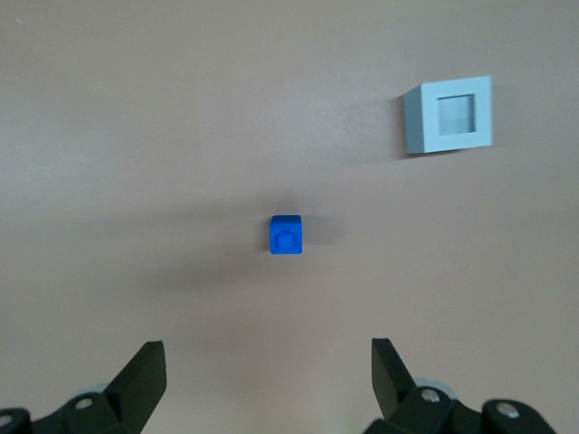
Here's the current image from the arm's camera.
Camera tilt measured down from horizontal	81°
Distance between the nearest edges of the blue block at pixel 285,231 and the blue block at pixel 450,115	19.0 centimeters
